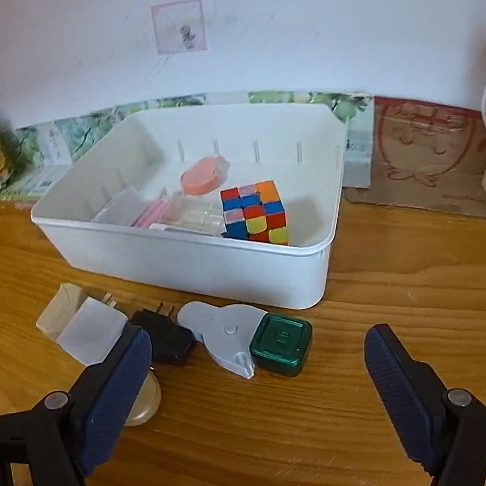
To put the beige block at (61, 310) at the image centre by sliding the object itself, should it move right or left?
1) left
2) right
2
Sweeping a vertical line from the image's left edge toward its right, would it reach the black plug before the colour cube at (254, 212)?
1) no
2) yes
2
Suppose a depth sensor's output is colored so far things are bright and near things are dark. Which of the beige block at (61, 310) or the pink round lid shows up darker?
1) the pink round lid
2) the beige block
2
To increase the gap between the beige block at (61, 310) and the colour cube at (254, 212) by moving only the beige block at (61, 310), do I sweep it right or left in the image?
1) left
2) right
1
